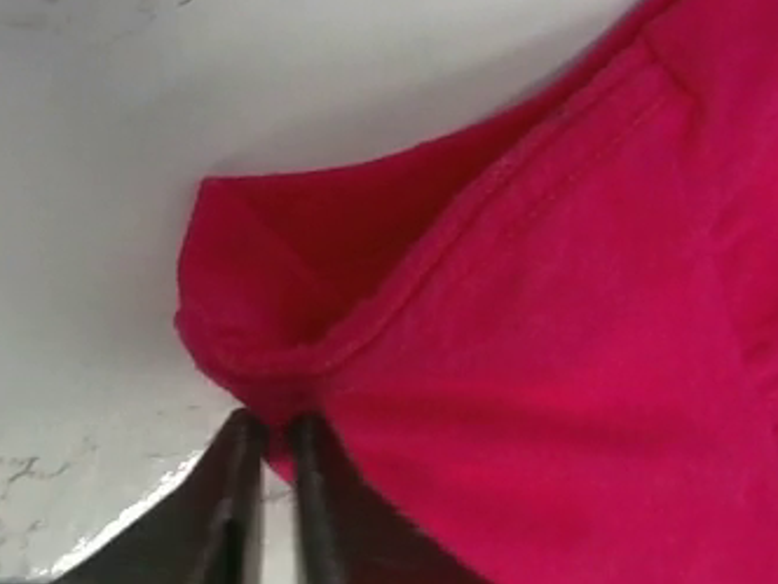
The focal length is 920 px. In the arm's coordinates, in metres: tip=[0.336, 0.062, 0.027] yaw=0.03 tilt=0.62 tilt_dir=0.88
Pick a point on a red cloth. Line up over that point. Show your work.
Red cloth: pixel (662, 334)
Going straight down, the gripper lands at: (229, 382)
Error right in the picture ≈ 0.093 m
Error up in the picture ≈ -0.005 m (measured in the arm's xy plane; from this camera angle, the point appears above the landing spot)
Picture right, in the arm's axes = (cos(yaw), sin(yaw)) = (cos(0.03), sin(0.03)) = (1.000, 0.030)
Picture up, in the arm's axes = (-sin(yaw), cos(yaw)) = (-0.030, 1.000)
Move = error right · picture right + error up · picture up = 0.093 · (1.000, 0.030) + (-0.005) · (-0.030, 1.000) = (0.093, -0.002) m
Target = tip + move = (0.336, 0.062) + (0.093, -0.002) = (0.429, 0.060) m
Distance to move = √(0.093² + (-0.002)²) = 0.093 m
Lined up to begin with (within 0.02 m)? 0.093 ≥ 0.02, so no
